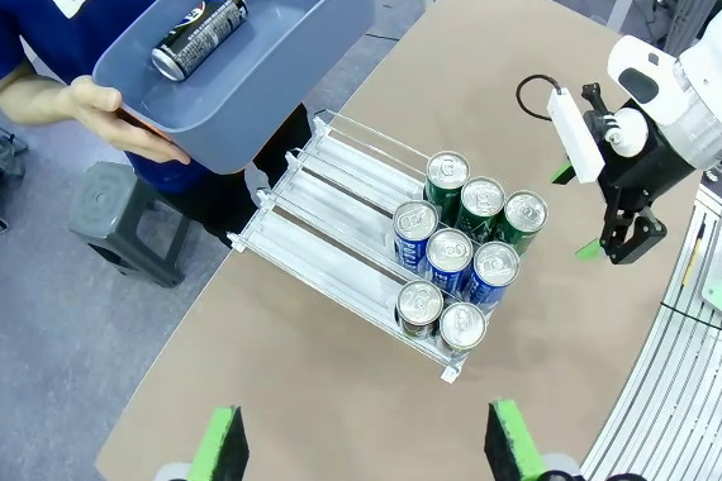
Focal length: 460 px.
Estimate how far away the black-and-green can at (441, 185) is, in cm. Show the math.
Physical size ≈ 4.2 cm
Endpoints: (426, 181), (460, 191)
Size in the image = √((460 - 426)² + (191 - 181)²) = 35 px
Depth = focal length × physical size / size in the image = 460 × 4.2 / 35 = 55.2 cm
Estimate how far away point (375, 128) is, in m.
0.713
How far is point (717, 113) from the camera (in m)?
0.245
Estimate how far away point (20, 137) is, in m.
1.982
